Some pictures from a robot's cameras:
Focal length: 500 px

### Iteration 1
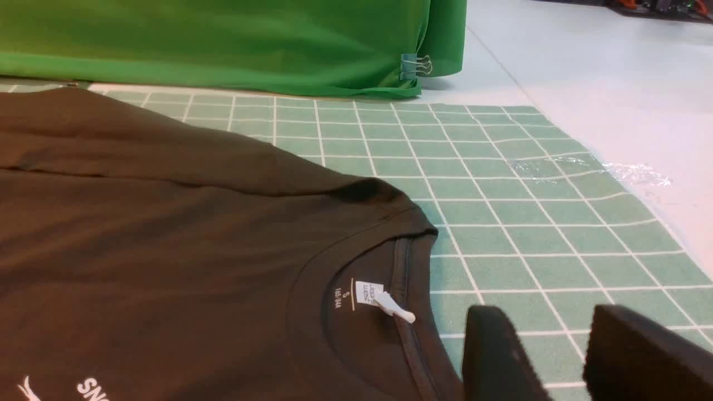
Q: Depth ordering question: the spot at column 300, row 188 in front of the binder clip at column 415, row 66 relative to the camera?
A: Yes.
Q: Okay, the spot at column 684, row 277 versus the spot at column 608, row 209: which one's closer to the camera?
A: spot at column 684, row 277
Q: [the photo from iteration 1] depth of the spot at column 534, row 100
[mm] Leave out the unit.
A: 746

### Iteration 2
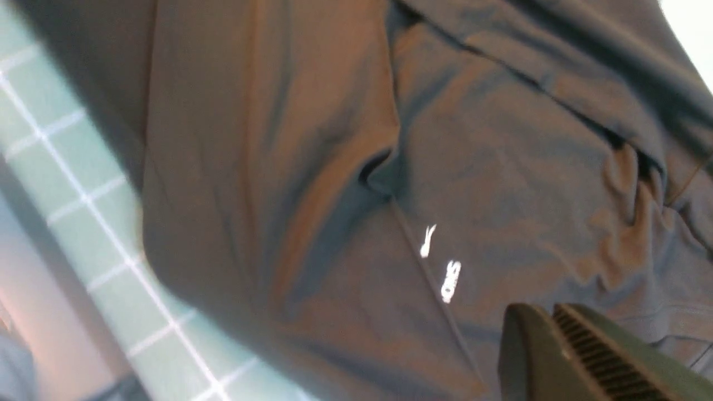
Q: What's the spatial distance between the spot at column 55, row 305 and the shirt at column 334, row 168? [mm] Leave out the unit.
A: 414
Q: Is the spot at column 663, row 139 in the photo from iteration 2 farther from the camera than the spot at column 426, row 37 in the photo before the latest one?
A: No.

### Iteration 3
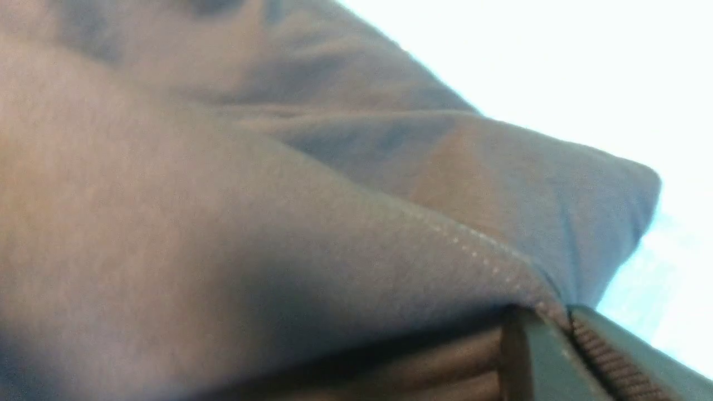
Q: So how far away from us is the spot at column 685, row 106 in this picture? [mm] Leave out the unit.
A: 208

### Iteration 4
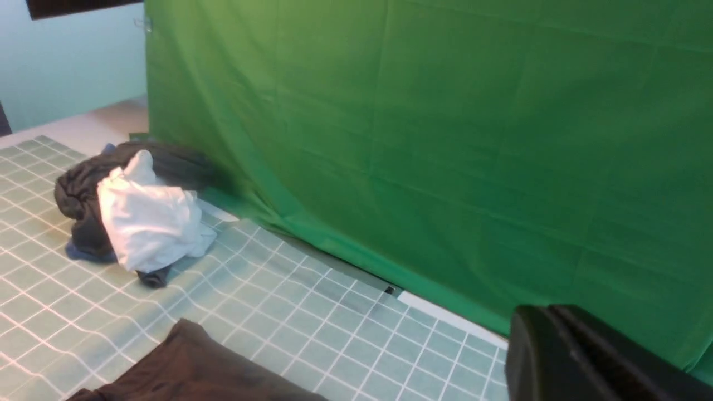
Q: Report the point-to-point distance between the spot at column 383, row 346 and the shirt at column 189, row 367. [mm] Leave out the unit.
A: 264
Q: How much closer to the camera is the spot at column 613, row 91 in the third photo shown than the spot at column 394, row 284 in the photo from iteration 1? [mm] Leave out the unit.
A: 144
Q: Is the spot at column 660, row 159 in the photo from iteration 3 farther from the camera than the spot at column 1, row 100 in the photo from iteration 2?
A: No.
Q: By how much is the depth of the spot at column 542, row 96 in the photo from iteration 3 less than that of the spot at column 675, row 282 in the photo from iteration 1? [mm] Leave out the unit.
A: 192
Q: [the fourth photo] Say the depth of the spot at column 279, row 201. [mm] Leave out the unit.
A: 904
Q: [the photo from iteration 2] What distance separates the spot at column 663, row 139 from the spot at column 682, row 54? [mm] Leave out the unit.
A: 60
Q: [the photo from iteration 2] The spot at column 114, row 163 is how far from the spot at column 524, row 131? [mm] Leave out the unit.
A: 279
